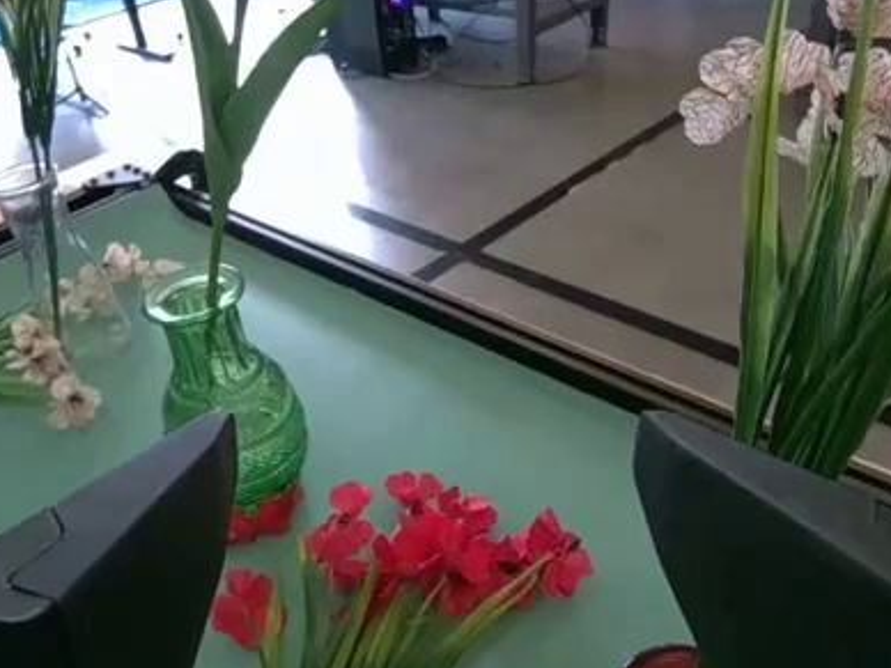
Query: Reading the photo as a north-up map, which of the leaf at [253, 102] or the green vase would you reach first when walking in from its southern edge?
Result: the green vase
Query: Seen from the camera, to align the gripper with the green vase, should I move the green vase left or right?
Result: right
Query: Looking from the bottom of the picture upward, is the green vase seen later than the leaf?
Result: no
